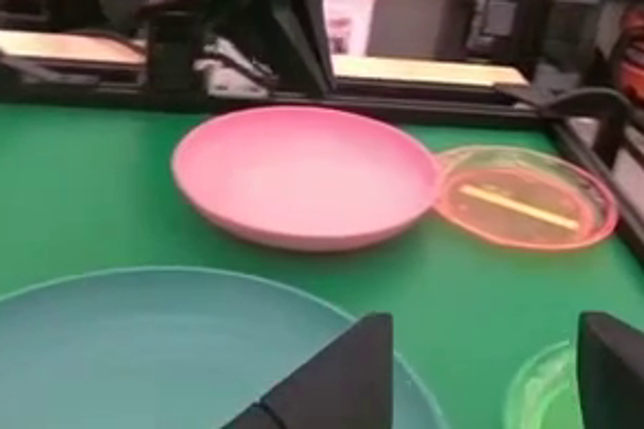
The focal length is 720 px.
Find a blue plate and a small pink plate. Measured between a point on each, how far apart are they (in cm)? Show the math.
Blue plate: pixel (71, 381), depth ~ 34.8 cm
Small pink plate: pixel (302, 177), depth ~ 56.9 cm
Gap in the image plane ~ 13.8 cm
Depth gap = 56.9 - 34.8 = 22.1 cm
Distance = sqrt(gap in the image plane**2 + depth gap**2) = sqrt(13.8**2 + 22.1**2) = 26.1 cm
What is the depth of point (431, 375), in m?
0.406
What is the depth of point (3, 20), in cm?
244.3
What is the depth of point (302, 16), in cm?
41.8
